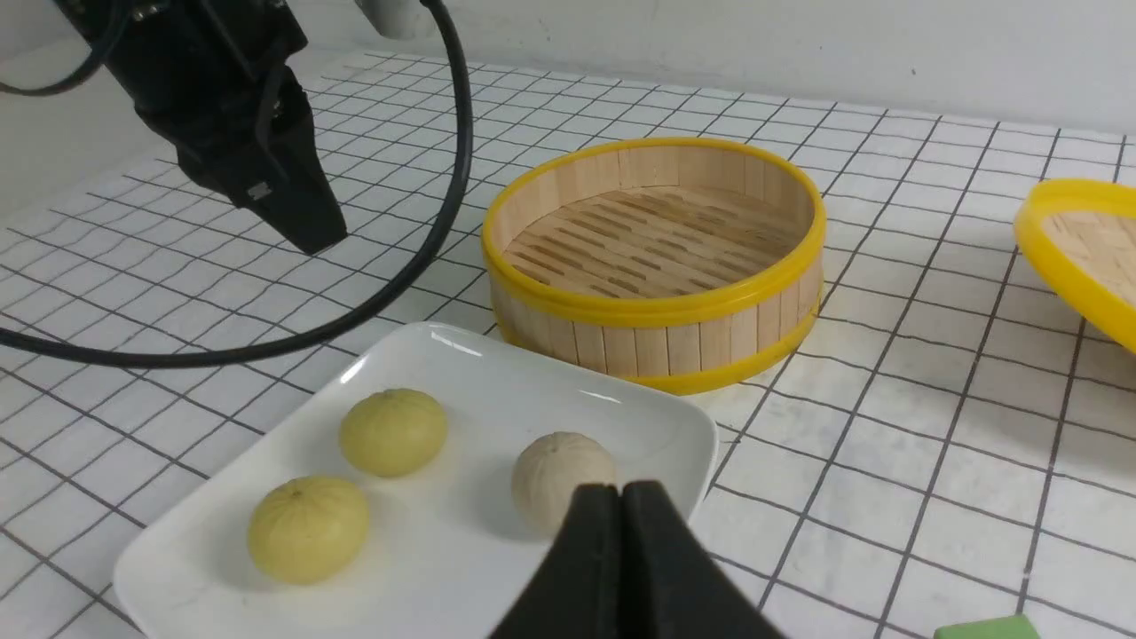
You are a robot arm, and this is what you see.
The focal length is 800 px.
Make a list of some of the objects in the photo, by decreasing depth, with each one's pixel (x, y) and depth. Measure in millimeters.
1. round wooden basket: [674, 265], 543 mm
2. yellow rimmed wooden lid: [1079, 236], 450 mm
3. yellow potato: [395, 432], 417 mm
4. white tray: [447, 552], 395 mm
5. beige round potato: [546, 476], 374 mm
6. yellow potato: [306, 530], 366 mm

